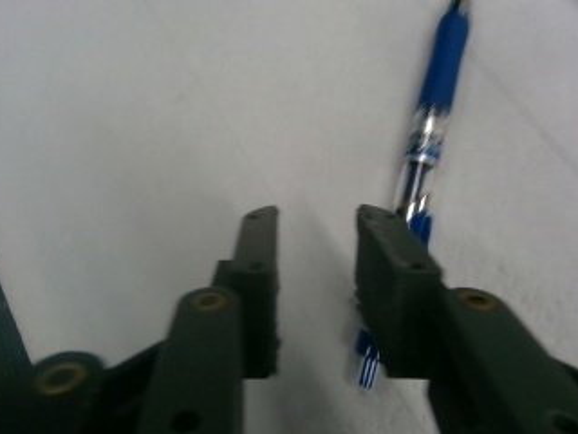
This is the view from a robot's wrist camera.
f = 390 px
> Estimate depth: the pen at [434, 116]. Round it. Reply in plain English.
I'd estimate 14cm.
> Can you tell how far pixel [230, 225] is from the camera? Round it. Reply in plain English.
It's 15cm away.
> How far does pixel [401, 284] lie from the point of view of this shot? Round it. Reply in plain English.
I'd say 7cm.
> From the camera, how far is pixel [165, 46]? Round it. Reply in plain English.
About 17cm from the camera.
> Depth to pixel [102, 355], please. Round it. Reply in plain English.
Its depth is about 14cm.
